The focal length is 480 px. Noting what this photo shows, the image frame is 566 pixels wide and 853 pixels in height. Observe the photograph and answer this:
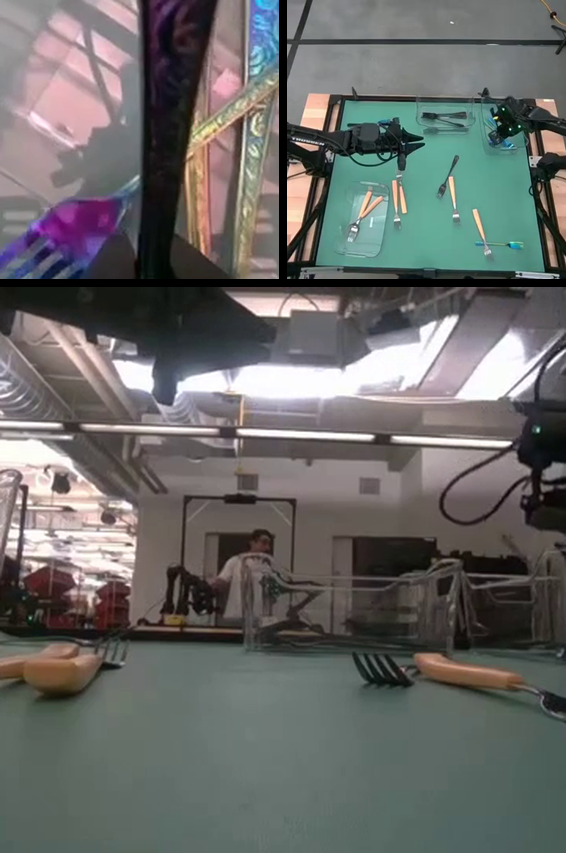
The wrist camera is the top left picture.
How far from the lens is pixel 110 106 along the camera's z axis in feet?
0.513

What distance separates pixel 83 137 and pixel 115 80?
2.1 cm

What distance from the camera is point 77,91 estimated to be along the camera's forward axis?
15.7 cm

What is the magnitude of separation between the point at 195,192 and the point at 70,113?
4.7 cm

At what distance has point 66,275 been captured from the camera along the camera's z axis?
5.86 inches

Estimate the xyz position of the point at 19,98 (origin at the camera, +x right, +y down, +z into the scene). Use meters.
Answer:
(-0.039, -0.013, 0.157)

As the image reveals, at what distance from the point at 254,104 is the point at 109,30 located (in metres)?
0.052

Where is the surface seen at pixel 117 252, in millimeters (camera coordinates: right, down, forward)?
(-4, 23, 97)

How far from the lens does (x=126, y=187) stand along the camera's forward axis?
0.503ft

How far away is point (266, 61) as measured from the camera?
0.515 feet

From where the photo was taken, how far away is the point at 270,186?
155mm

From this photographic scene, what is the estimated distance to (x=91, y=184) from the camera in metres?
0.154

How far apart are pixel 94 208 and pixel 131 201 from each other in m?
0.012

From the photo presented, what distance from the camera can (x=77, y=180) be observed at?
154 mm

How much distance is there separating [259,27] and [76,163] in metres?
0.071

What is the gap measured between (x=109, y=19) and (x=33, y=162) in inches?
2.04

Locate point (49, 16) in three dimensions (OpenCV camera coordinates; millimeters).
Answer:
(-29, -39, 159)

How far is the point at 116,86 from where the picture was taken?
15.7cm
